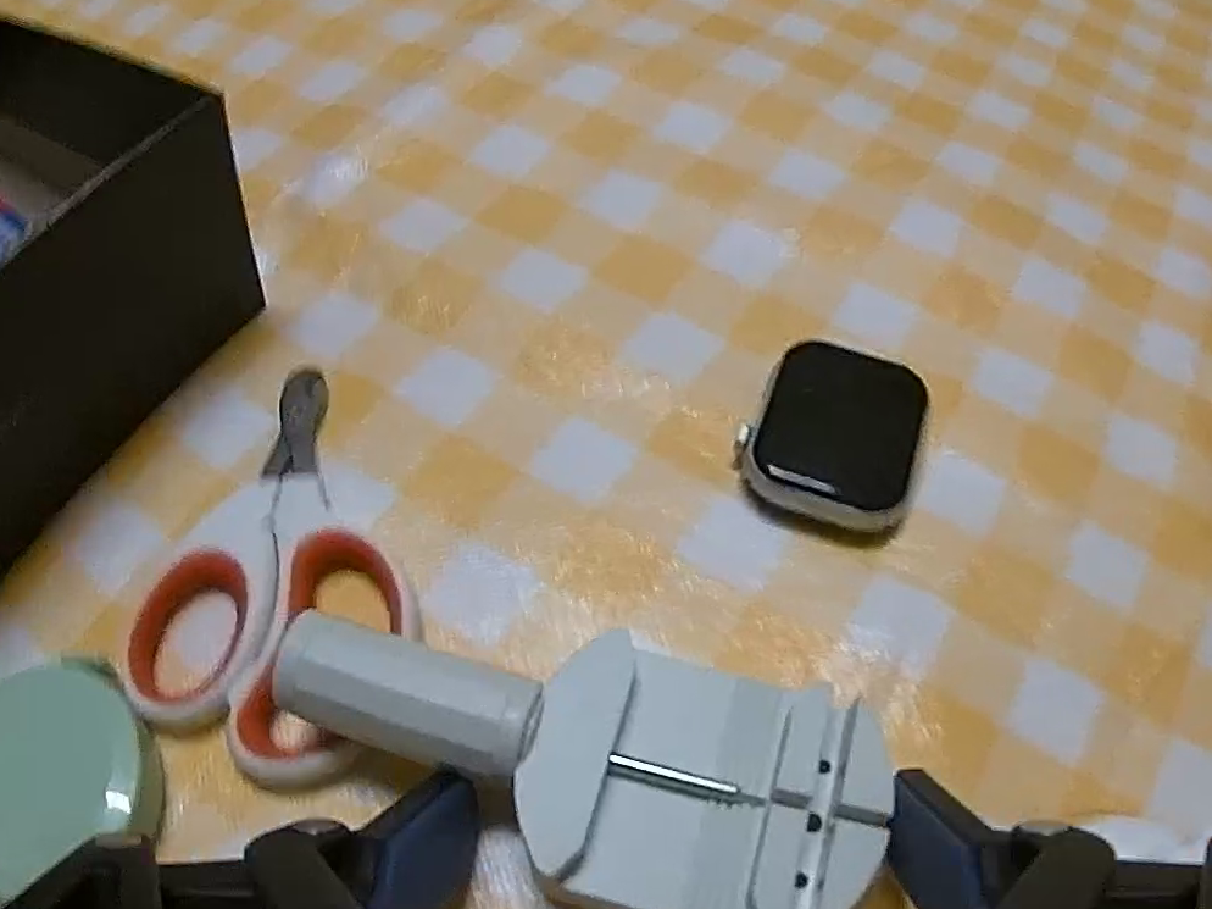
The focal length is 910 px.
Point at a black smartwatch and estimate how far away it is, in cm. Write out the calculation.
Position in the image: (834, 437)
Edge pixels: (761, 412), (916, 459)
Size in the image = √((916 - 761)² + (459 - 412)²) = 162 px
Actual size ≈ 3.6 cm
Depth = focal length × actual size / size in the image = 910 × 3.6 / 162 = 20.2 cm
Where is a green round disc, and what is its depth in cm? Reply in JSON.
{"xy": [55, 761], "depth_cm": 13.8}
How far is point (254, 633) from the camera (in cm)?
16.6
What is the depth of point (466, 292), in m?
0.22
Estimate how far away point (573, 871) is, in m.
0.12
